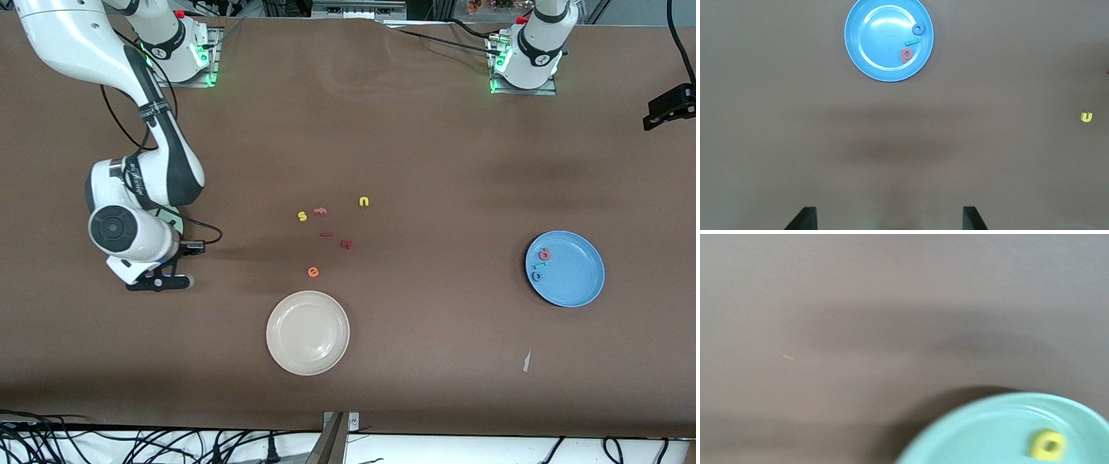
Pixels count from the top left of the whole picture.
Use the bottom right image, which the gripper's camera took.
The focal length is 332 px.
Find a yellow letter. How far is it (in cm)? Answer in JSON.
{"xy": [1048, 445], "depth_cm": 26.2}
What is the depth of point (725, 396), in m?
0.235
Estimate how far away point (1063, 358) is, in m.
0.248
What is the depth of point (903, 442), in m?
0.257
